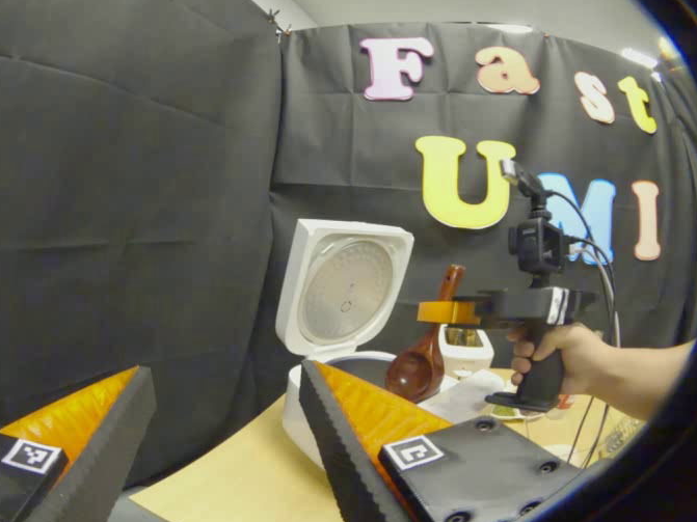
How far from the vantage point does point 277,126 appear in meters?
1.19

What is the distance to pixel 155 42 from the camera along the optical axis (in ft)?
1.86

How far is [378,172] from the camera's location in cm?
111.3

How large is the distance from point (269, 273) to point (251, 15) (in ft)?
3.94

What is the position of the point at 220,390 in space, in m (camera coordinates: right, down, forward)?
(-0.410, 0.542, 1.047)

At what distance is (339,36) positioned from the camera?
1163mm

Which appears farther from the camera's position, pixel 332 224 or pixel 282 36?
pixel 282 36

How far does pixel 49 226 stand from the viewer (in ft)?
1.41

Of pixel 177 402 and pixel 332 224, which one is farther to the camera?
pixel 177 402

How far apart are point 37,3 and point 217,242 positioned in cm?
90.0

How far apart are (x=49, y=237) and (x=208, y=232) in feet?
1.60

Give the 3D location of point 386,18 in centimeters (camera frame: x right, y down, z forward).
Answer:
(65.6, -254.3, 242.1)

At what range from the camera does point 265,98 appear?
1.10 meters

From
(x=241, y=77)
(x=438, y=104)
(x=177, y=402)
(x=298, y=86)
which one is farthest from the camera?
(x=298, y=86)

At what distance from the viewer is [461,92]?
1.05 metres

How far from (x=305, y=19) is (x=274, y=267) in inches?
117.08

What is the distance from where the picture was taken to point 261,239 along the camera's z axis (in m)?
1.16

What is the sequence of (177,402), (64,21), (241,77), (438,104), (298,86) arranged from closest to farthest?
1. (64,21)
2. (177,402)
3. (241,77)
4. (438,104)
5. (298,86)

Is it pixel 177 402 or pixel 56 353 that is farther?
pixel 177 402

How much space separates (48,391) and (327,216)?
3.379 ft

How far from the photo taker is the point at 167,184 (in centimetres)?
72.4

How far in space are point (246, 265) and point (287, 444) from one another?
74.8cm

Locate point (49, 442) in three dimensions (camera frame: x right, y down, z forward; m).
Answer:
(-0.079, 0.070, 0.056)
